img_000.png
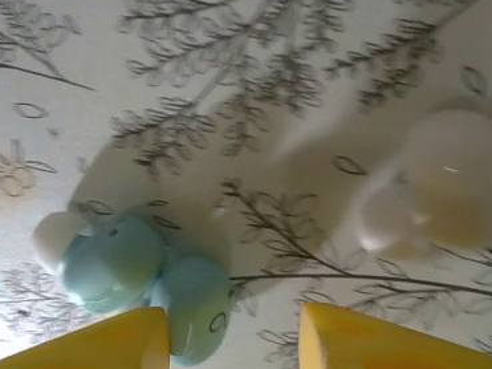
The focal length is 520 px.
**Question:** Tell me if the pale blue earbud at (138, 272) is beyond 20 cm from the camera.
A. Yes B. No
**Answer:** B

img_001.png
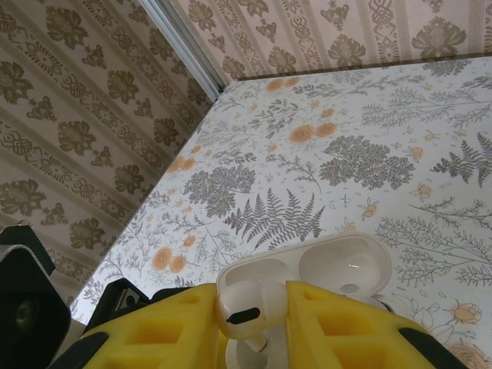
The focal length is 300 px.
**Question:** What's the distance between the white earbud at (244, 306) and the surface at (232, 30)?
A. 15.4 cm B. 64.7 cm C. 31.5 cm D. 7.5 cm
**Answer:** B

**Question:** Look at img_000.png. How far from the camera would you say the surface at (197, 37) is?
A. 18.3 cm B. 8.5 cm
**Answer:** B

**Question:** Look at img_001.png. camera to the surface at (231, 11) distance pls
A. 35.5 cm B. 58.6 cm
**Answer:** B

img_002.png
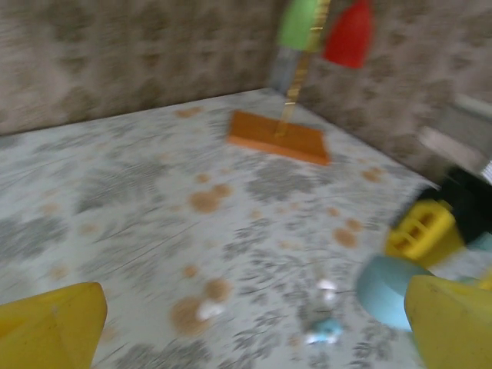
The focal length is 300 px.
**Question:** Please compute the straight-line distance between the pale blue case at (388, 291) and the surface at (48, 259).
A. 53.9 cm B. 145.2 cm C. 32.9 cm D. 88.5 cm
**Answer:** C

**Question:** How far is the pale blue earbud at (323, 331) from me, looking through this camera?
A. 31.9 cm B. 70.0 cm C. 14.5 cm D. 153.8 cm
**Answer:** A

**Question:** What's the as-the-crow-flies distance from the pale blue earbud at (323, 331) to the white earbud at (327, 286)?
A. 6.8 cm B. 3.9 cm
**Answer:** A

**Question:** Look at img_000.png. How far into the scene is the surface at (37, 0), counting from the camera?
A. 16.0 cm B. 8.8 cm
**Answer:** B

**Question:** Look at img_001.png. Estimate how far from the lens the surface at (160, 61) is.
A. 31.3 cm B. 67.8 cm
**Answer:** B

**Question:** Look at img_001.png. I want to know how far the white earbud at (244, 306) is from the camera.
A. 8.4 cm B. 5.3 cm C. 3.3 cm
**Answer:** A

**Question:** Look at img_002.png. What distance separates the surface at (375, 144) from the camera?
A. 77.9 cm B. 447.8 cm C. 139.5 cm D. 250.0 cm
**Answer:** A

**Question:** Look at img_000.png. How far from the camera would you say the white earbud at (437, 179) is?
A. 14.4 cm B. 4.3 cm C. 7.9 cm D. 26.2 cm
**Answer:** C

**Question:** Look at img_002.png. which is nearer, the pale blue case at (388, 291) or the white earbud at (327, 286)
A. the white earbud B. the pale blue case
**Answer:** B

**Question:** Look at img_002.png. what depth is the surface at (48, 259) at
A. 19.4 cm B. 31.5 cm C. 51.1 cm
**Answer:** B

